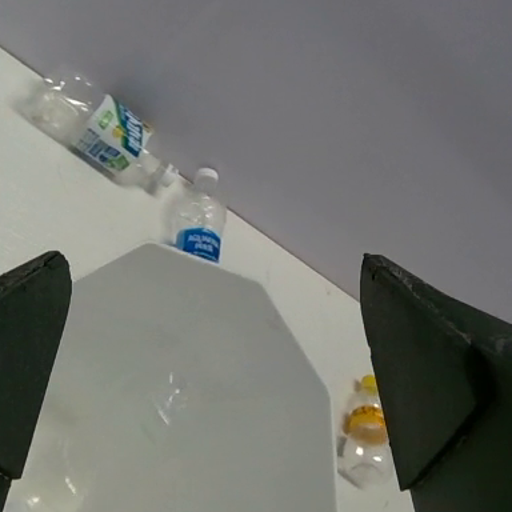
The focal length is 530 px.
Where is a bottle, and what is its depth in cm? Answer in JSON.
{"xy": [198, 211], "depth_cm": 69.5}
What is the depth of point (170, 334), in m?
0.362
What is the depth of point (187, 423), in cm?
38.2
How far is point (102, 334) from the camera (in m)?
0.349
